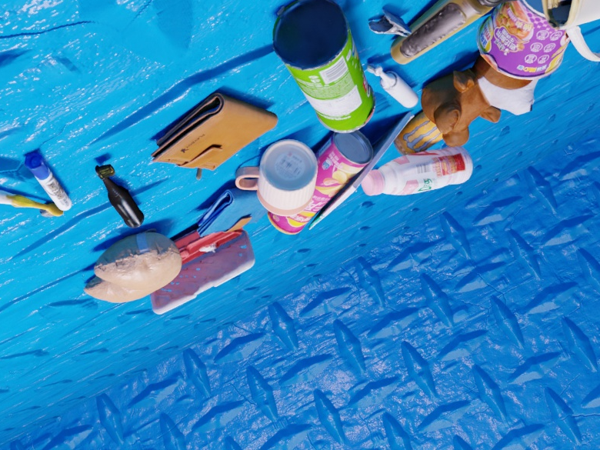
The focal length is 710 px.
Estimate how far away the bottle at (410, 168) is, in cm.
118.2
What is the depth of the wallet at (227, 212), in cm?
108.5
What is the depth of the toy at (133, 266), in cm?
108.6
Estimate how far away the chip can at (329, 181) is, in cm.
110.4
